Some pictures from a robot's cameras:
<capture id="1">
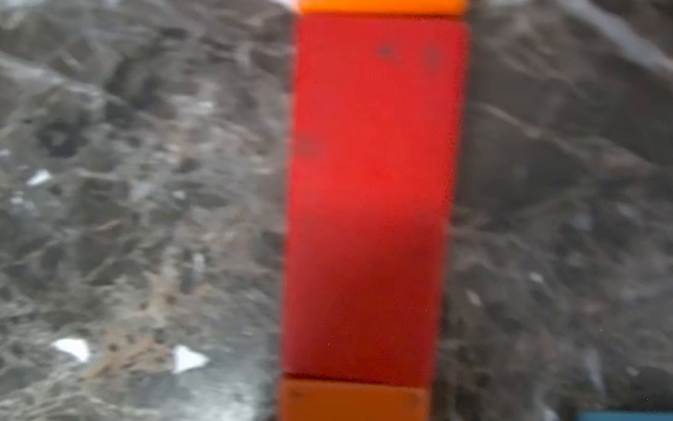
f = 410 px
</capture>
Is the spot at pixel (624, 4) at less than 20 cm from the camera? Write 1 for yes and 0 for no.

1

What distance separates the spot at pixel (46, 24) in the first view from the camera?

9.7 cm

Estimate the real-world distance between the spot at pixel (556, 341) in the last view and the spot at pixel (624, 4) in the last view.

6.3 cm

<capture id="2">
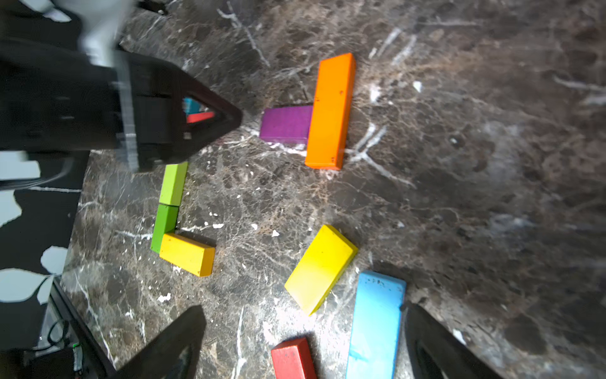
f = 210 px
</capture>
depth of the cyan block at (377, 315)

13.7 cm

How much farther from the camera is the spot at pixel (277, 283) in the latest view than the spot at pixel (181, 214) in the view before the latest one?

10.4 cm

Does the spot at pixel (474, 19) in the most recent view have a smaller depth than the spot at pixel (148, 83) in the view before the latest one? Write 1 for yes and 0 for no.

0

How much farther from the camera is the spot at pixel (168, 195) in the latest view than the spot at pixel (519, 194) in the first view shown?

20.6 cm

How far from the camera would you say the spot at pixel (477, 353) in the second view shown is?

12.1 cm

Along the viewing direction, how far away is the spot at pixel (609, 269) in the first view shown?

8.3 cm

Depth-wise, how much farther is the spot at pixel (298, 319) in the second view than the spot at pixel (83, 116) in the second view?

5.7 cm

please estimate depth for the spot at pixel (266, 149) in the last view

22.7 cm

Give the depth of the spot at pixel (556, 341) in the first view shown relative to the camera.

8.4 cm

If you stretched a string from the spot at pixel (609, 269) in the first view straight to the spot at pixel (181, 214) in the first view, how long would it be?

9.2 cm

